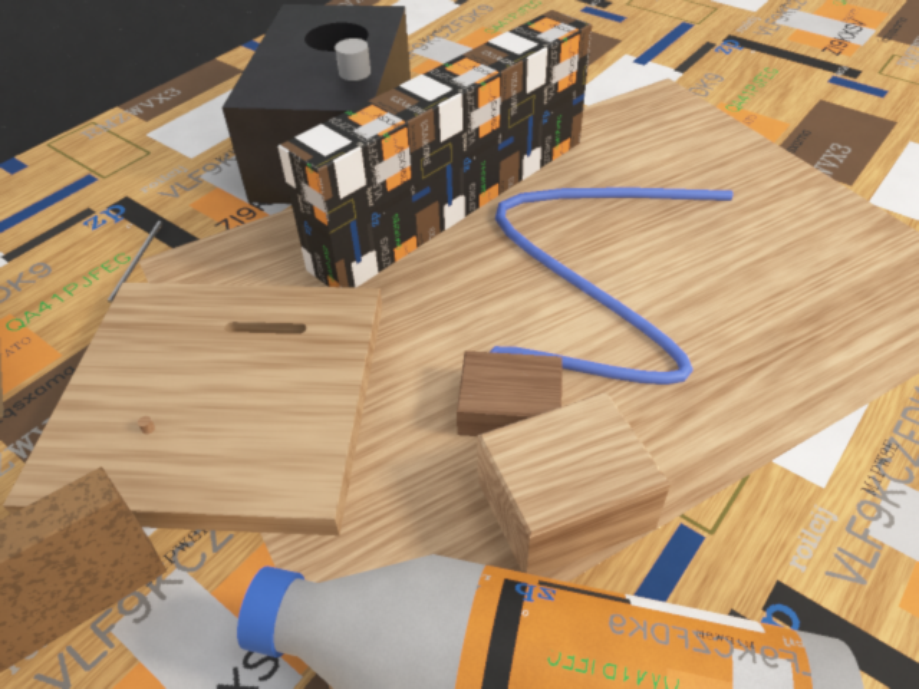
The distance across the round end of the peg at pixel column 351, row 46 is 2 centimeters.
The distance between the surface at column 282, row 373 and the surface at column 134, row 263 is 15 centimeters.
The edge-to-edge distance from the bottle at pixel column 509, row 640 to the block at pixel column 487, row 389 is 8 centimeters.
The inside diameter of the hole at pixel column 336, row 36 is 4 centimeters.
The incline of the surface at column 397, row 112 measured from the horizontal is 0°.
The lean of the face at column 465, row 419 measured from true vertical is 1°.
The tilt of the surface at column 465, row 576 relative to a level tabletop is 33°.
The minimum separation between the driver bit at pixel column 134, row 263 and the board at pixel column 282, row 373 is 1 centimeter.
